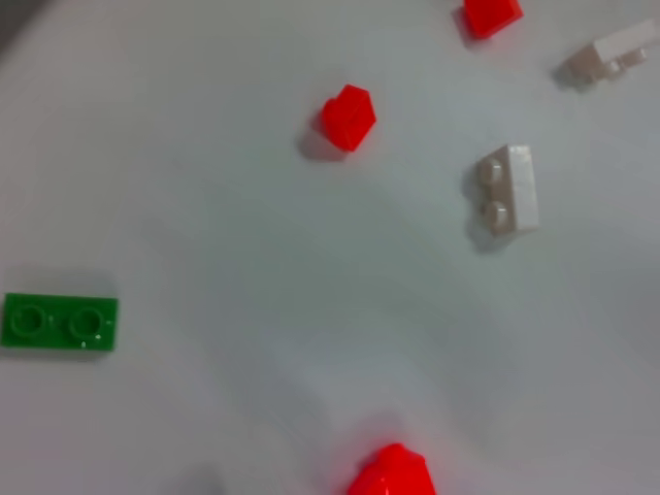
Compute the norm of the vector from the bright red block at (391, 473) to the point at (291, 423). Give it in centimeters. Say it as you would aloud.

three centimetres

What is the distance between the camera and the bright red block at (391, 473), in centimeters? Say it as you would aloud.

twenty centimetres

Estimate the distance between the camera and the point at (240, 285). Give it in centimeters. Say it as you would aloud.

twenty centimetres

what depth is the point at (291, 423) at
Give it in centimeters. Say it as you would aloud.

twenty centimetres

